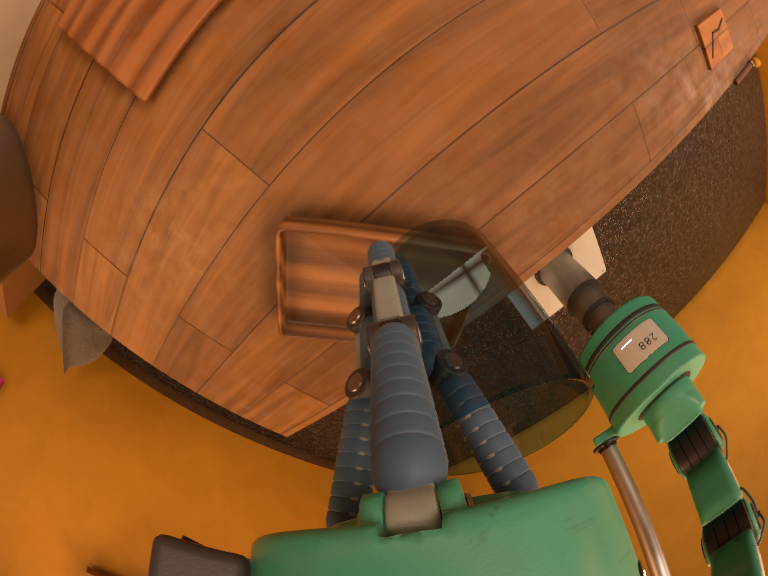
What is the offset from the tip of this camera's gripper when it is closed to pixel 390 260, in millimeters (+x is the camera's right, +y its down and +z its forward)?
(2, -6, -35)

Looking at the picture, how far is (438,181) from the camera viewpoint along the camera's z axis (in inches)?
13.98

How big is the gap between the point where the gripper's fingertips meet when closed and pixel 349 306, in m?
0.277

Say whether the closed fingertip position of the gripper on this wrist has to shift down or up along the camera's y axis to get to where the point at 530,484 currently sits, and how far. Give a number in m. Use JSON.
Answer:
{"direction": "down", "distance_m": 0.074}

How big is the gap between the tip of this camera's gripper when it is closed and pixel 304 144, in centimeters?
23.2

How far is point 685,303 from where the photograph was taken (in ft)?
6.331

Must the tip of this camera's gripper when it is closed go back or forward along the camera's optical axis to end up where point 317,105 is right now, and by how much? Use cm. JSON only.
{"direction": "forward", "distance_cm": 11.3}

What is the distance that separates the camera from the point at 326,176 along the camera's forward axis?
339 millimetres

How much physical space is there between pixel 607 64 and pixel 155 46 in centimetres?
59.8

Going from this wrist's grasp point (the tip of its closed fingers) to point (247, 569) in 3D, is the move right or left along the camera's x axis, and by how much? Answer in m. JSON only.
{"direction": "left", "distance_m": 0.029}

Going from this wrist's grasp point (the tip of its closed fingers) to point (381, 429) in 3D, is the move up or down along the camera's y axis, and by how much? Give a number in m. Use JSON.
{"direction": "down", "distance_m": 0.036}

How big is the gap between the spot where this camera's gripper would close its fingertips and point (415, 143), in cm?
22.6

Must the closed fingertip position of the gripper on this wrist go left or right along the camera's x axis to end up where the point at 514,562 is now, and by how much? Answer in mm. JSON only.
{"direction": "right", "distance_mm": 17}

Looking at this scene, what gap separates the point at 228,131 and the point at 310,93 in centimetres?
10.9

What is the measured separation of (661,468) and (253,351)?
3.110 metres

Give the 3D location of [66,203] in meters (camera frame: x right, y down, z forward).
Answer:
(-0.538, -0.143, 0.281)

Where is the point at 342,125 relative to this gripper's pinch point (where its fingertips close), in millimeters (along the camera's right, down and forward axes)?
(-49, -180, 130)

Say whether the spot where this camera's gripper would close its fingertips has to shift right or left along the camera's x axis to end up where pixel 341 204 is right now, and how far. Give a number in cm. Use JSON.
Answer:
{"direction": "left", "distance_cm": 5.5}

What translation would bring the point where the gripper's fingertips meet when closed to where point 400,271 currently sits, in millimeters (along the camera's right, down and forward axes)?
(6, 0, -41)

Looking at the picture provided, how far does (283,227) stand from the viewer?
12.99 inches
